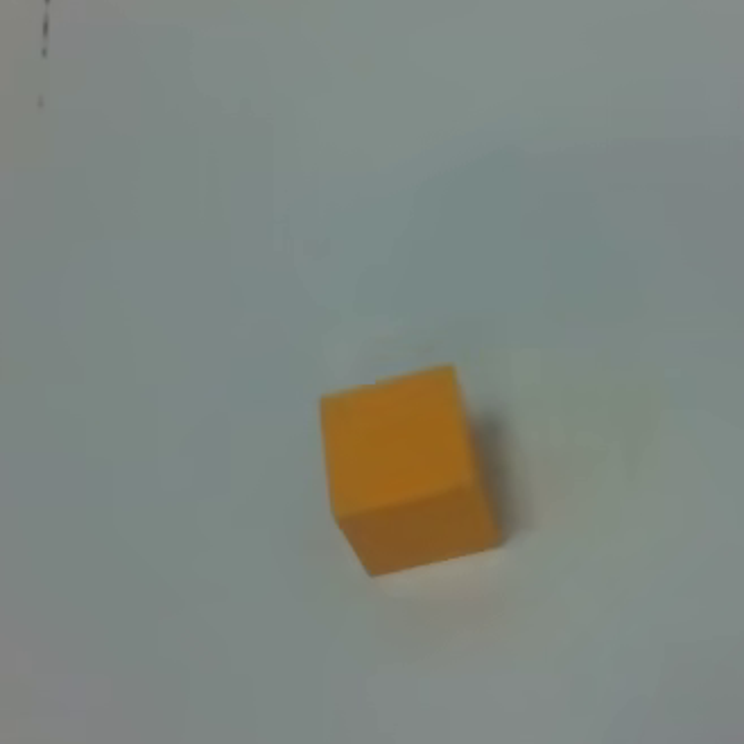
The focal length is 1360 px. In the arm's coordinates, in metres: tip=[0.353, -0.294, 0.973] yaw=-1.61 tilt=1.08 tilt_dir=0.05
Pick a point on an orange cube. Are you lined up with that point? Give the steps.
Orange cube: at (410, 466)
Going straight down, the gripper lands: below the picture
Offset right in the picture: about -0.022 m
Offset up in the picture: about 0.131 m
Picture right, in the arm's axes = (cos(yaw), sin(yaw)) = (cos(-1.61), sin(-1.61)) = (-0.039, -0.999)
Picture up, in the arm's axes = (-sin(yaw), cos(yaw)) = (0.999, -0.039)
Move = offset right * picture right + offset up * picture up = -0.022 * (-0.039, -0.999) + 0.131 * (0.999, -0.039) = (0.132, 0.017) m
Target = tip + move = (0.353, -0.294) + (0.132, 0.017) = (0.485, -0.277) m
Distance to move = sqrt(0.132^2 + 0.017^2) = 0.133 m
Lined up (within 0.02 m)? 0.133 >= 0.02, so no
